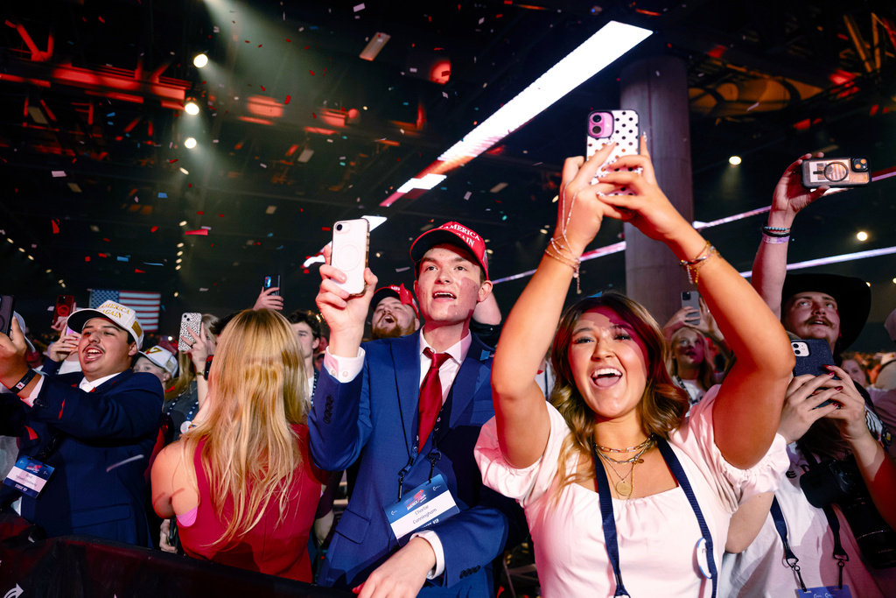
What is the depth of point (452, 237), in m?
1.277
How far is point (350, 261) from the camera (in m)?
1.138
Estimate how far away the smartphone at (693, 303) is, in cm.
265.0
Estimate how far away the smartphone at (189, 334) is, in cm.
234.0
